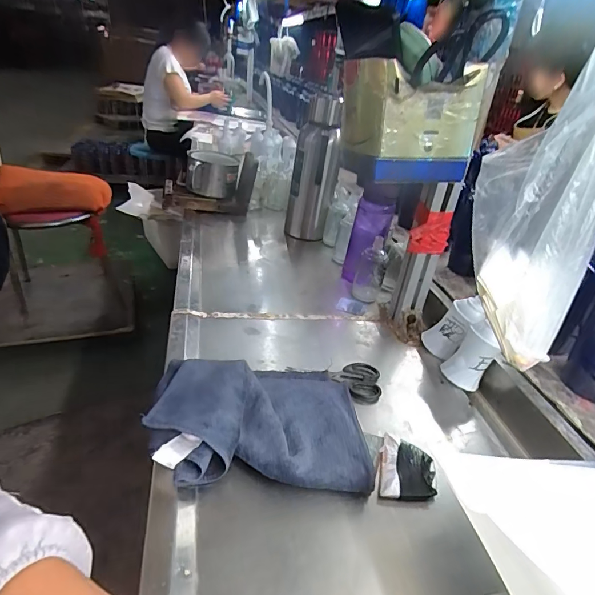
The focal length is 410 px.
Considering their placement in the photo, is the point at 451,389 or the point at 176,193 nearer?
the point at 451,389

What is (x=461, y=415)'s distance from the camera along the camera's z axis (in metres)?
0.57

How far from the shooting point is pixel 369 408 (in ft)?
1.77

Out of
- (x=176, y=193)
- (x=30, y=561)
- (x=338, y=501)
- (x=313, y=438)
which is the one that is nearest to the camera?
(x=30, y=561)

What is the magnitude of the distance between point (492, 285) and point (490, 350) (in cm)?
21.6

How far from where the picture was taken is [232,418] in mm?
438

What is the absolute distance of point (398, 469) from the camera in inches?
17.81

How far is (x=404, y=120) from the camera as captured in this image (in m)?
0.50

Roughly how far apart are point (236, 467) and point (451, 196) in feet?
1.56

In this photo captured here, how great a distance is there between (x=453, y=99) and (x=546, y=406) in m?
0.41

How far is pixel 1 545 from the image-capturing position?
0.25m

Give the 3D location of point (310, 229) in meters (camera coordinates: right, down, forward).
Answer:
(0.033, -0.168, 1.006)

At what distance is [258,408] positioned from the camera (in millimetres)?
465

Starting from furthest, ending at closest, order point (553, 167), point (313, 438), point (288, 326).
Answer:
point (288, 326) → point (313, 438) → point (553, 167)

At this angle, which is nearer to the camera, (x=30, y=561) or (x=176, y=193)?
(x=30, y=561)

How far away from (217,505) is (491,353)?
42.6 cm

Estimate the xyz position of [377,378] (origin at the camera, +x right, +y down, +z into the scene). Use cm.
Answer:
(11.6, 11.8, 59.1)

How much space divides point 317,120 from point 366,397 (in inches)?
25.37

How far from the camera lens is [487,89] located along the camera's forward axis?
1.714 ft

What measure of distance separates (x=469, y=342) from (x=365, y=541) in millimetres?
336

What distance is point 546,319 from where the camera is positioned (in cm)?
37.3

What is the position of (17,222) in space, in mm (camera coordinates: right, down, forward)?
(-925, -248, 1349)

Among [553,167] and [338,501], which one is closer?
[553,167]
